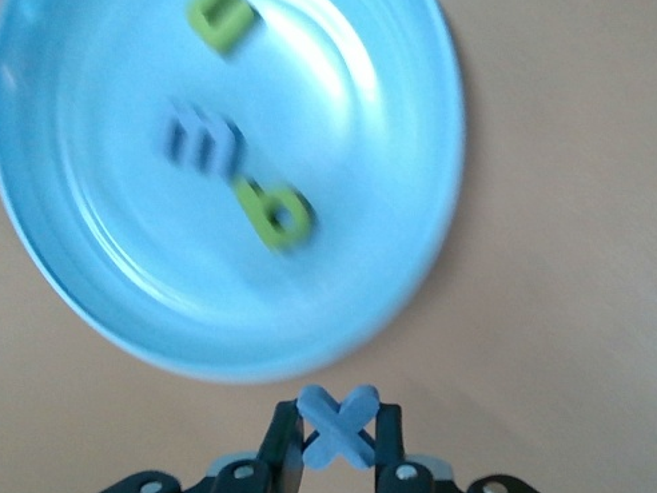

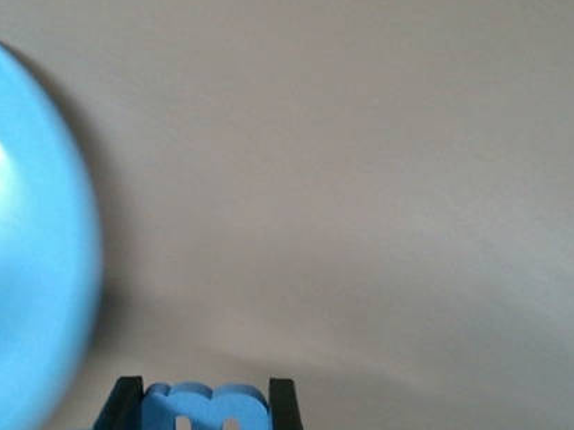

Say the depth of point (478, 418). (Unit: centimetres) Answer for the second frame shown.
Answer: 23.5
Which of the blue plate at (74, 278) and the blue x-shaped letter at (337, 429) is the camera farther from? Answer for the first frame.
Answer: blue plate
